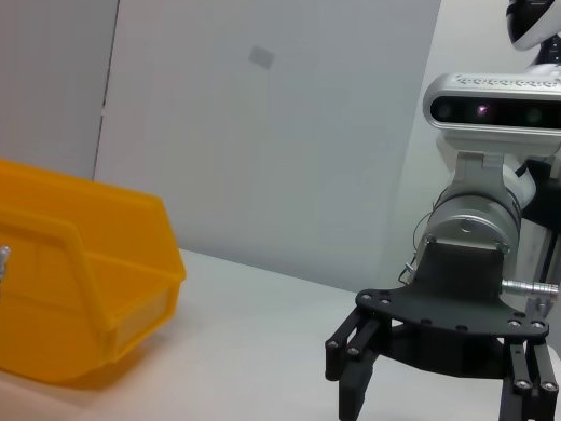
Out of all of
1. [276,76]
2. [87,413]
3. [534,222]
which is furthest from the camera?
[534,222]

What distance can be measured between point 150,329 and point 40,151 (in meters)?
0.34

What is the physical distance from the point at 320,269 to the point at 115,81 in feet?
1.21

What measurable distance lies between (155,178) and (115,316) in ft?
1.50

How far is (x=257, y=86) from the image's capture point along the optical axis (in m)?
0.85

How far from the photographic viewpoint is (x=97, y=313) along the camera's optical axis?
17.06 inches

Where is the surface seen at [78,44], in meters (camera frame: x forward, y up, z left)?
(0.784, 0.198, 0.242)

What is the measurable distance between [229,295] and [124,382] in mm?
242

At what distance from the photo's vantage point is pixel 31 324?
45.2 cm

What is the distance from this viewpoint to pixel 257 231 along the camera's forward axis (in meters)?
0.87

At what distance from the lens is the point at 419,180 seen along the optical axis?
2.37 meters

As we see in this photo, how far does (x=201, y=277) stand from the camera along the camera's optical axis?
76.6 centimetres

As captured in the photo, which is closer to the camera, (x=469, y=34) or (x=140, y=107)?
(x=140, y=107)

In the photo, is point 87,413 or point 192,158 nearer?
point 87,413

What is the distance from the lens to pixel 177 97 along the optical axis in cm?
86.2

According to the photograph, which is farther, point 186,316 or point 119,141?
point 119,141

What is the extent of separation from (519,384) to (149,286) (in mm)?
329

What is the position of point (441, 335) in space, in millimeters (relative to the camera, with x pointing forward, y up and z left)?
(344, -65, -83)

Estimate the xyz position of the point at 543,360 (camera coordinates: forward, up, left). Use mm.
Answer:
(328, -73, -129)

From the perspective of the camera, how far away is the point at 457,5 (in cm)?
233.8

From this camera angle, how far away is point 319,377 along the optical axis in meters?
0.56

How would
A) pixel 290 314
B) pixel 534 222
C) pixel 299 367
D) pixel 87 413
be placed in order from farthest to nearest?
pixel 534 222 > pixel 290 314 > pixel 299 367 > pixel 87 413

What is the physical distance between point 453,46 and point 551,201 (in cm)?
71.9
